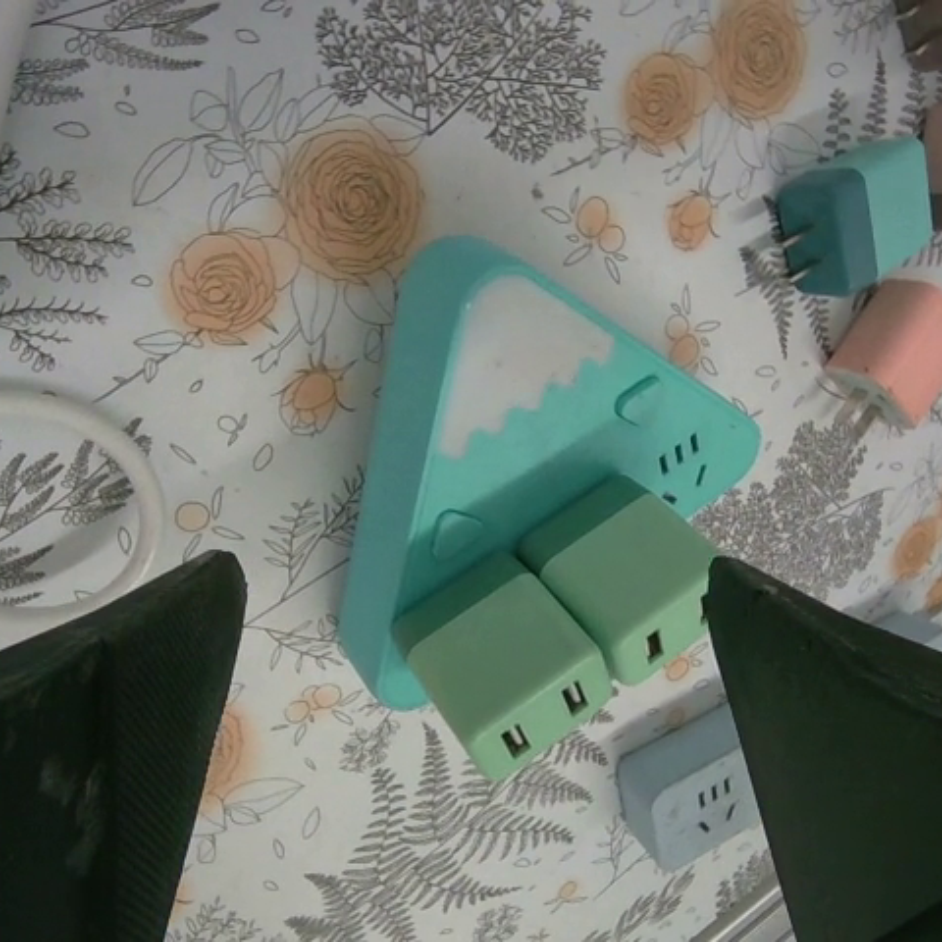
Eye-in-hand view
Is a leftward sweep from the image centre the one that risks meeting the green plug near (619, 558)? no
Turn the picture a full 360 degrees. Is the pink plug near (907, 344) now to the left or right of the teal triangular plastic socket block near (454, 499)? right
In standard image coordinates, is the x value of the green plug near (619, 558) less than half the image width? no
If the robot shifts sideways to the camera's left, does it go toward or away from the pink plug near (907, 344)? away from
